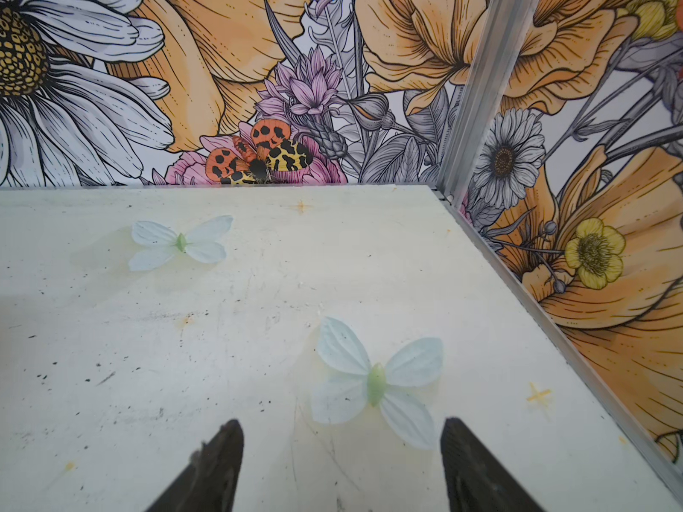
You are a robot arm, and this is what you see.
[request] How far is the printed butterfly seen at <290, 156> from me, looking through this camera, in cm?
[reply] It's roughly 43.2 centimetres from the lens.
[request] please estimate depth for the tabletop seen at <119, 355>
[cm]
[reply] I'd estimate 21.1 centimetres.
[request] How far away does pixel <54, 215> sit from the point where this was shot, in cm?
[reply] The camera is 32.3 centimetres from pixel <54, 215>.
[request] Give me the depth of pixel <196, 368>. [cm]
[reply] Maybe 20.7 centimetres.
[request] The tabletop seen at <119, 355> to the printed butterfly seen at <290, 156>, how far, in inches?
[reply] I'd say 12.4 inches.
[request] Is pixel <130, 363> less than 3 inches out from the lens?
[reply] no
